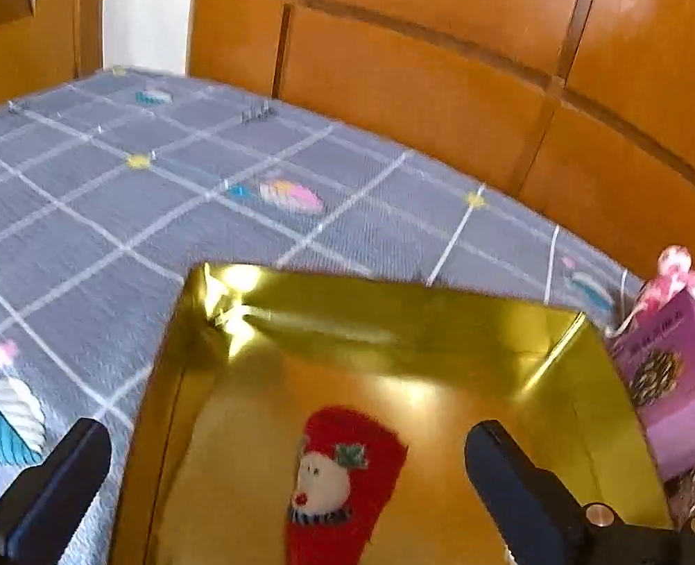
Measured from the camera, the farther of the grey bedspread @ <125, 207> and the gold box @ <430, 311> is the grey bedspread.
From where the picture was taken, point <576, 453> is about 25 cm away.
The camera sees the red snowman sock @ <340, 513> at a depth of 16 cm.
